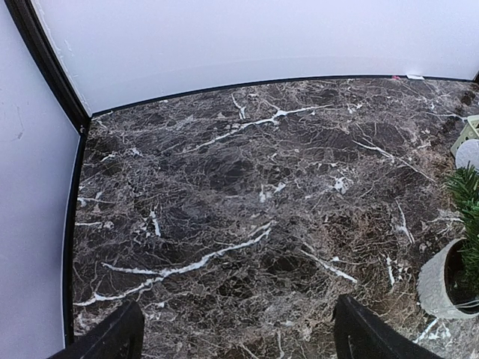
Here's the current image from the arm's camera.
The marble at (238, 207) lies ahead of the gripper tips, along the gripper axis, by 23.3 centimetres.
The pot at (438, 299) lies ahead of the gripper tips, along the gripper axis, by 7.2 centimetres.
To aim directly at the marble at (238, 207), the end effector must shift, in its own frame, down.
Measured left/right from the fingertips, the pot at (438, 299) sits 23.2 centimetres right.
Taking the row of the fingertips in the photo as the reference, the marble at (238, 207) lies above it.
